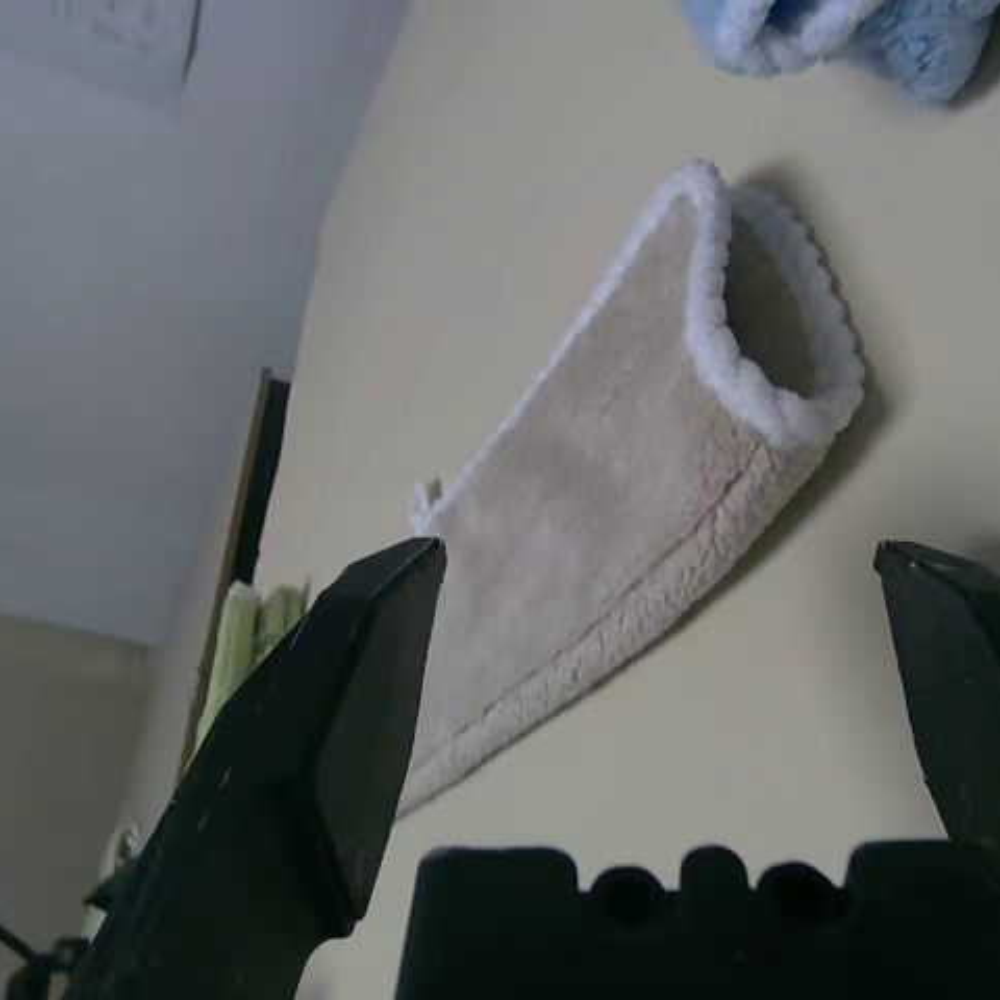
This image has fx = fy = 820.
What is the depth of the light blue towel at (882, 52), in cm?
15.4
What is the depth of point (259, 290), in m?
1.570
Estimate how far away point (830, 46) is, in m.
0.144
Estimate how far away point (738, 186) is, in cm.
23.1
